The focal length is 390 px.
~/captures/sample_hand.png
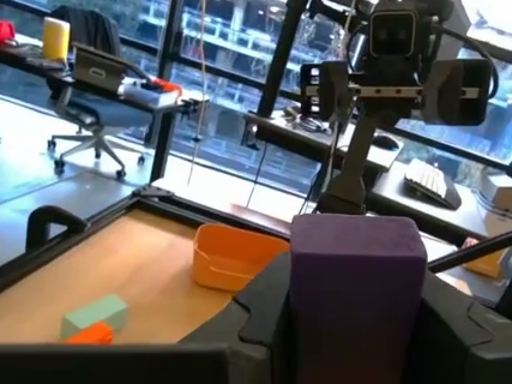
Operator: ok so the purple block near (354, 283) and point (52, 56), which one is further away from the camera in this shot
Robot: point (52, 56)
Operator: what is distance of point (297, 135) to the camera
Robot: 1.142 m
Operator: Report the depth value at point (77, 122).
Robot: 2.941 m
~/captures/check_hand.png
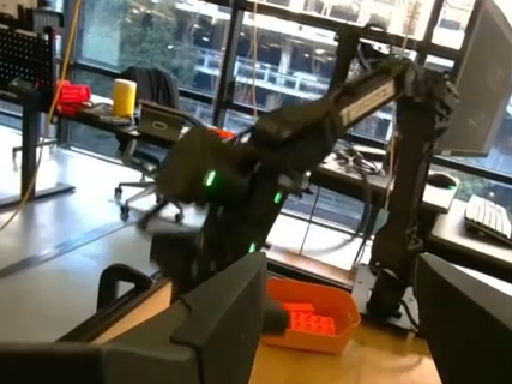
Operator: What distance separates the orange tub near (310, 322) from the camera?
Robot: 0.557 m
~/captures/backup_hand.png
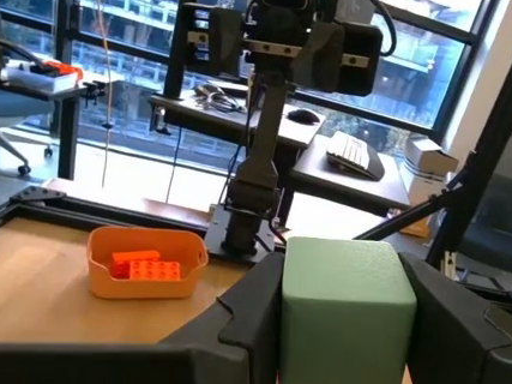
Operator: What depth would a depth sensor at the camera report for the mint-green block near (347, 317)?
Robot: 0.080 m
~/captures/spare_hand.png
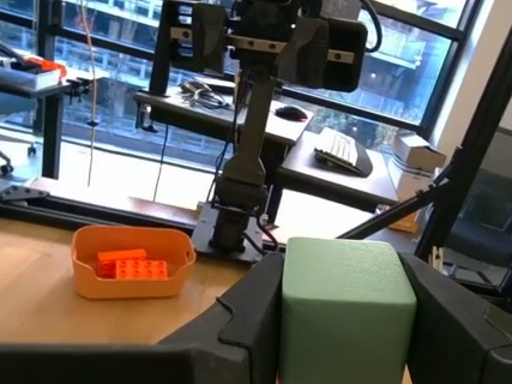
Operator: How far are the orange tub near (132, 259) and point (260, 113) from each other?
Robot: 0.320 m
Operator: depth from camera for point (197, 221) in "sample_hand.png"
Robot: 0.748 m
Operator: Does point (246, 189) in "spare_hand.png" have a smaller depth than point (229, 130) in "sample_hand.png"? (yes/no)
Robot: yes
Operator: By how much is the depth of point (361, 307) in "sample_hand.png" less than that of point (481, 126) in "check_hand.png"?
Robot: 1.004 m
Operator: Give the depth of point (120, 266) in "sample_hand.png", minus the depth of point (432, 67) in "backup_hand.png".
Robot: -2.706 m
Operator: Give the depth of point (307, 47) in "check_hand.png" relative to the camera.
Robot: 3.351 m
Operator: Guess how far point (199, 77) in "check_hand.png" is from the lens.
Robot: 3.706 m
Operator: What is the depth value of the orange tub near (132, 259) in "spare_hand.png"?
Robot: 0.575 m
